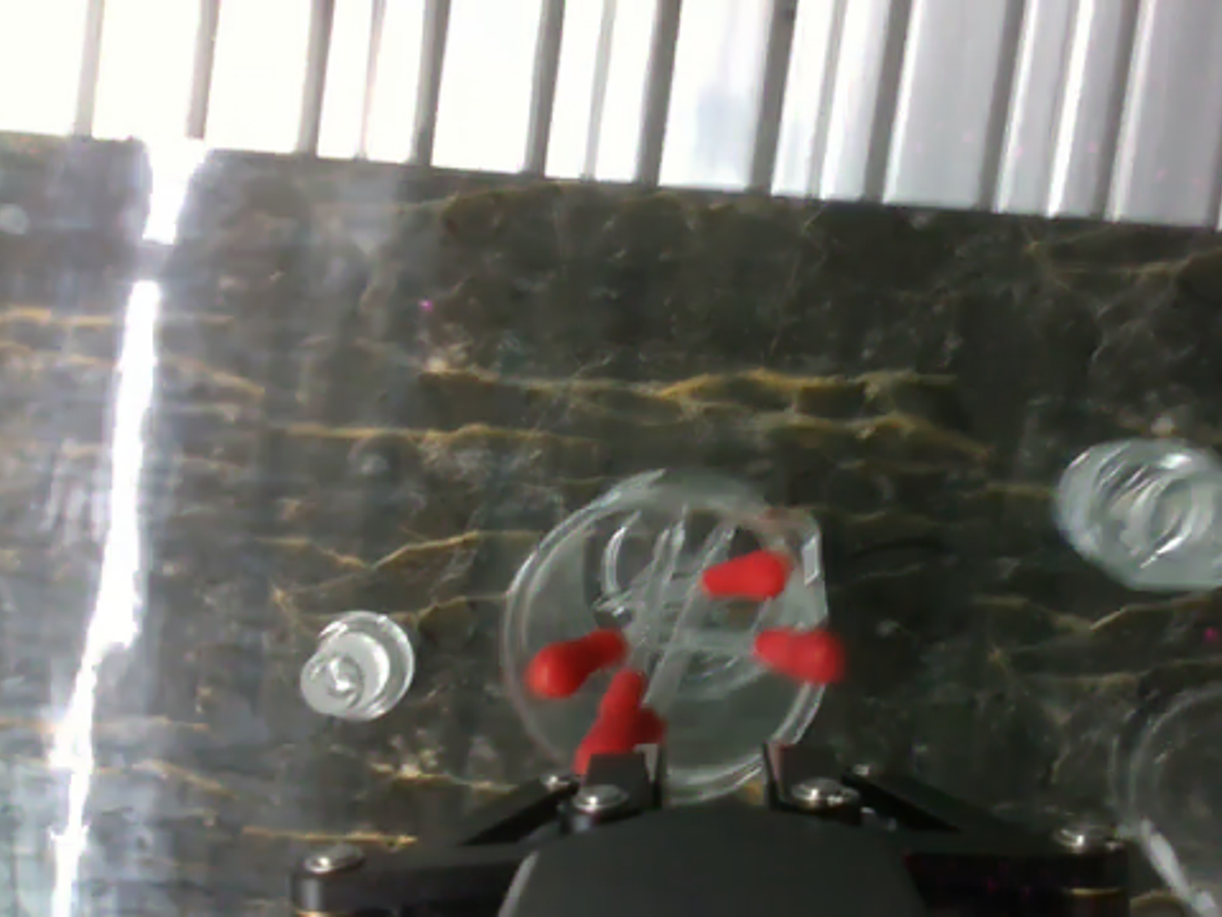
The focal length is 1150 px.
gripper opening for the small vial near (x=357, y=671) = 3 centimeters.
lens-to-red bulb near (x=805, y=653) distance = 32 centimeters.
